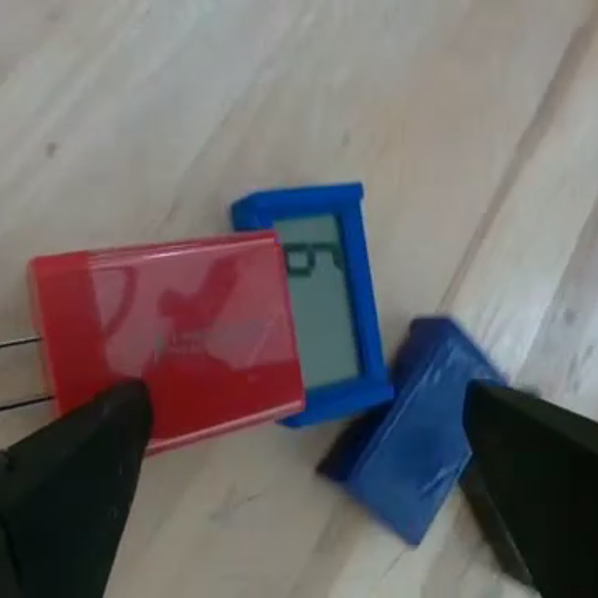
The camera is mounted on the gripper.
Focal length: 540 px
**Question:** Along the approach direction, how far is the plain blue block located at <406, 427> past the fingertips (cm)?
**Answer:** Approximately 3.4 cm.

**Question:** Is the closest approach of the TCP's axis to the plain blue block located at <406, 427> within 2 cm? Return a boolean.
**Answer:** false

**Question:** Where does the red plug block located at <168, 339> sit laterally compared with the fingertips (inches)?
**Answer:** From here, 1.0 in left.

